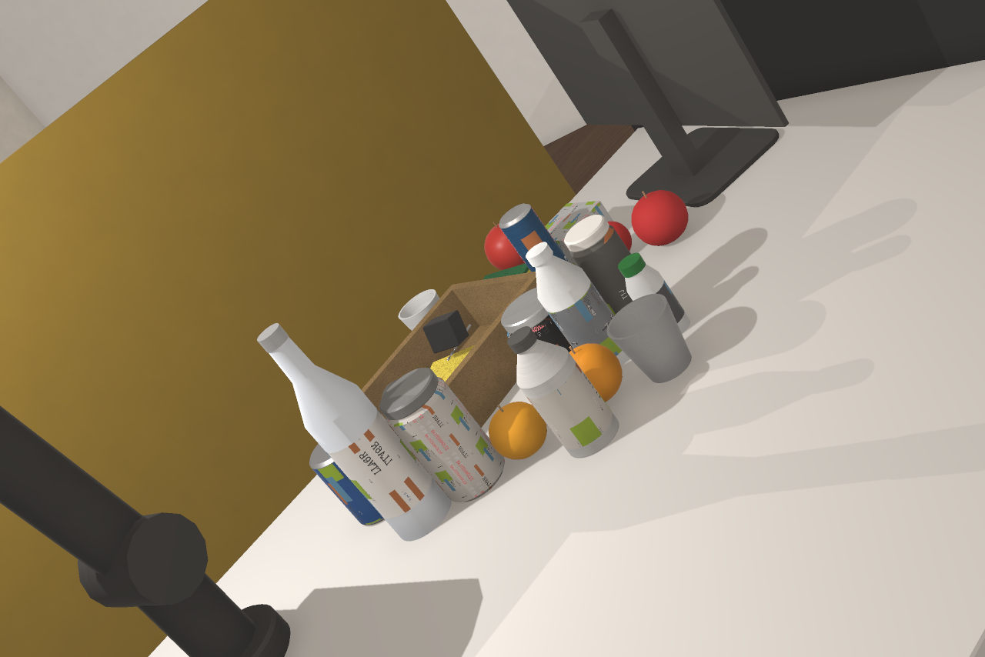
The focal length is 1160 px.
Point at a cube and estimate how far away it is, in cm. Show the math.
Position in the image: (445, 331)
Edge pixels: (427, 339), (463, 324)
Apparent size = √((463 − 427)² + (339 − 324)²) = 39 px
True size ≈ 5.4 cm
Distance from the camera = focal length × true size / apparent size = 1160 × 5.4 / 39 = 160.6 cm
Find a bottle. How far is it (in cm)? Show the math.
Position in the image: (562, 395)
Edge pixels: (515, 331), (602, 448)
Apparent size = √((602 − 515)² + (448 − 331)²) = 146 px
True size ≈ 16.4 cm
Distance from the camera = focal length × true size / apparent size = 1160 × 16.4 / 146 = 130.3 cm
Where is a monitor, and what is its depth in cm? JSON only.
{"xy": [662, 84], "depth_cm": 162.9}
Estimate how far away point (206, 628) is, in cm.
130.0
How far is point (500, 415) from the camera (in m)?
1.345
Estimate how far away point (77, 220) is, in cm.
176.8
